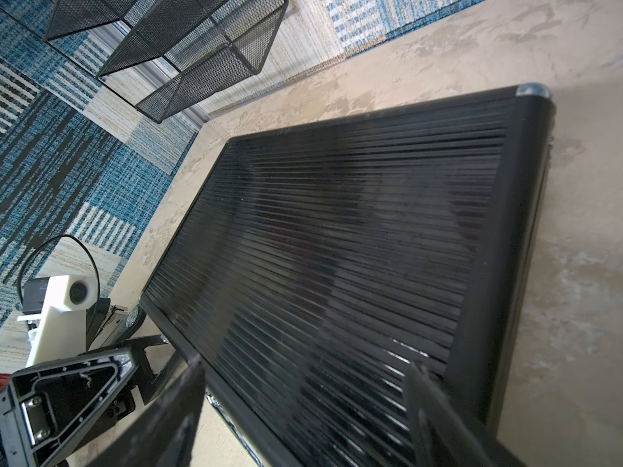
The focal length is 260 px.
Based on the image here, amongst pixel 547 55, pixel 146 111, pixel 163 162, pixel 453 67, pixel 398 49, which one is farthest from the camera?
pixel 163 162

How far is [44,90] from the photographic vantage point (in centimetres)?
47.4

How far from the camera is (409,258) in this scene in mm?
132

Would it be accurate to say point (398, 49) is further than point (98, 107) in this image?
No

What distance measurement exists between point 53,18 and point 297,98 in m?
0.406

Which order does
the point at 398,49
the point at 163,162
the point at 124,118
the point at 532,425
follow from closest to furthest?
1. the point at 532,425
2. the point at 398,49
3. the point at 124,118
4. the point at 163,162

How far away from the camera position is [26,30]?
0.450 meters

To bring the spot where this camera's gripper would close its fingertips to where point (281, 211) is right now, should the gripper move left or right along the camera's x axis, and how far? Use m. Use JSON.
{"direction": "left", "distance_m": 0.022}

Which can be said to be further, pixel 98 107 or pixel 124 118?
pixel 124 118

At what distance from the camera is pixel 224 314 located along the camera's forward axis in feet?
0.633

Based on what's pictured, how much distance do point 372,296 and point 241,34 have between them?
0.466 metres

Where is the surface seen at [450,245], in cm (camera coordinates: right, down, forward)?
(6.4, 0.5, 12.3)

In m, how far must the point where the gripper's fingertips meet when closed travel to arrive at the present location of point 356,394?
0.035

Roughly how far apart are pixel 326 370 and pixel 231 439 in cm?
14.8

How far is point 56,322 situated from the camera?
24.5 cm

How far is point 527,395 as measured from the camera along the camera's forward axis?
0.131m

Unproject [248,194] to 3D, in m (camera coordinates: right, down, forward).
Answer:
(-0.060, -0.034, 0.246)

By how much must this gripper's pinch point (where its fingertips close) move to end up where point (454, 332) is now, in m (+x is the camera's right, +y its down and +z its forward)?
(0.059, -0.013, 0.012)

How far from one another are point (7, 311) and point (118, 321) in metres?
0.281

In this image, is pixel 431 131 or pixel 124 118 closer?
pixel 431 131

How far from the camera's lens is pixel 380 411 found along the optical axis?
0.110 metres

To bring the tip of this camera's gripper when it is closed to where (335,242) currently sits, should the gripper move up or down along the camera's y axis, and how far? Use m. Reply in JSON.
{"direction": "up", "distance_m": 0.045}

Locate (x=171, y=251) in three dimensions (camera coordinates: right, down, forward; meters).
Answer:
(-0.165, 0.020, 0.306)

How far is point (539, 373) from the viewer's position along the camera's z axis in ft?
0.434

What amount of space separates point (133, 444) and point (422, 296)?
4.36 inches

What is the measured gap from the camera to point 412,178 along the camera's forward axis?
15.0 centimetres

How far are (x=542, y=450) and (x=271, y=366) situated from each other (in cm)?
13.2
